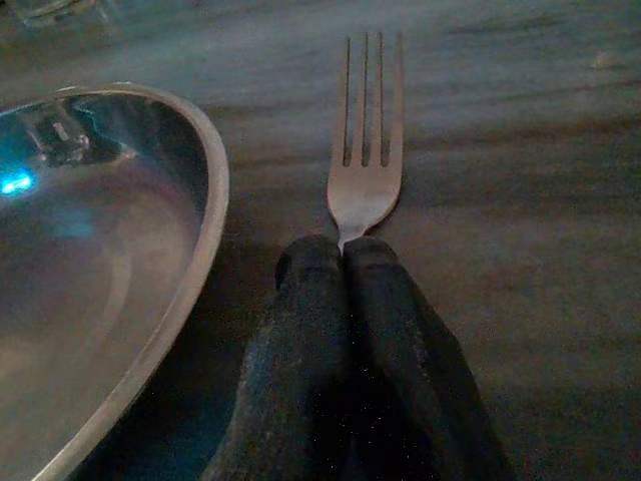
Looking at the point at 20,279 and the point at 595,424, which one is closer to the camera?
the point at 595,424

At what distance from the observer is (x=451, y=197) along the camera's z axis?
0.364 feet

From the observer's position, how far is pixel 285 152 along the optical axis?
135 millimetres

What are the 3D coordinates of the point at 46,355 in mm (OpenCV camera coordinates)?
(-75, 33, 111)

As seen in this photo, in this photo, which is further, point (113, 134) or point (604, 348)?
point (113, 134)

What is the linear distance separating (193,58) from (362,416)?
0.637 feet

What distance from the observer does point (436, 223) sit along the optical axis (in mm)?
106

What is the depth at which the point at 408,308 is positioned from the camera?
7.4 cm

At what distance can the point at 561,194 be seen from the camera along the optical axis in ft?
0.34

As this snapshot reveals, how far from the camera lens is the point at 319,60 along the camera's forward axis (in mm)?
169

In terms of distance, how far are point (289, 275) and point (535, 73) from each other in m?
0.12

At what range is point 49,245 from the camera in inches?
5.35

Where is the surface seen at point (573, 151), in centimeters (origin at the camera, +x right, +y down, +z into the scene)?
(7.1, -2.3, 11.3)

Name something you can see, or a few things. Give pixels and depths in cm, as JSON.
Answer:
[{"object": "fork", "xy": [365, 188], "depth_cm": 12.0}]

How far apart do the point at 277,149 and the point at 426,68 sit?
0.06 m

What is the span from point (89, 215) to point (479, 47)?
15.4 centimetres

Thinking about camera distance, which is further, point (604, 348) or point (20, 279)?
point (20, 279)

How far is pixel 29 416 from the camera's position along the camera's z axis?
100 millimetres
